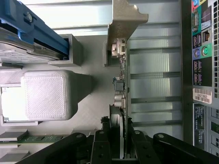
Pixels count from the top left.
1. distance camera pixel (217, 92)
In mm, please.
156
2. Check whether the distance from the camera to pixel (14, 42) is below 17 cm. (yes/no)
Yes.
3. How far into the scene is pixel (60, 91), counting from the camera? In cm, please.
7.2
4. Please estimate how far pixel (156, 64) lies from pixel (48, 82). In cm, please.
18.2
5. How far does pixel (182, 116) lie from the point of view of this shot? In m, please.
0.215
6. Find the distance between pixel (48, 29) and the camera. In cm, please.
11.8
